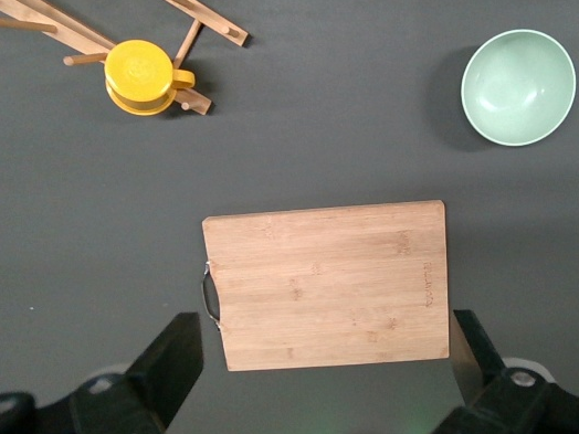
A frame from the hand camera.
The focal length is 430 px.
Taking depth into account, the yellow cup at column 144, row 83 and the bowl at column 519, row 77 are 17.4 in apart.
The bowl at column 519, row 77 is roughly 5.1 in across.
